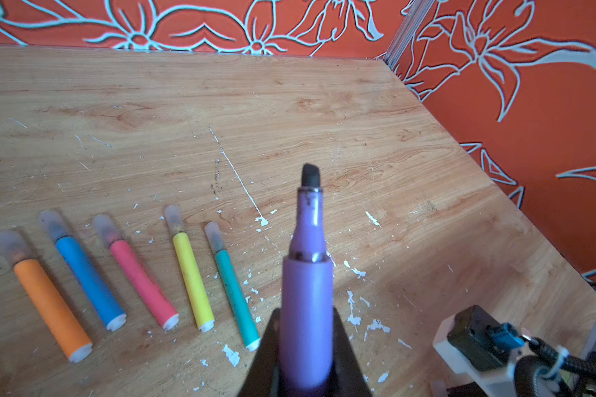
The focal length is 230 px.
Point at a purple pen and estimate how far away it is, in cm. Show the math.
Location: (306, 313)
Edges: (282, 282), (332, 282)
Size in pixels = 332 - 282 = 50 px
Physical size: about 1.4 cm
Distance from the camera = focal length * physical size / size in pixels = 230 * 1.4 / 50 = 6.4 cm
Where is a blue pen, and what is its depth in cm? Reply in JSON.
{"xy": [109, 310], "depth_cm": 20.8}
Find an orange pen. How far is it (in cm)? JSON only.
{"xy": [67, 331], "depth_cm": 19.3}
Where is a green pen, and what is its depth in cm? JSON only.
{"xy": [236, 300], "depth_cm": 24.3}
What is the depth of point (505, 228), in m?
0.458
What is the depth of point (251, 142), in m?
0.382
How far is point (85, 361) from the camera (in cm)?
19.6
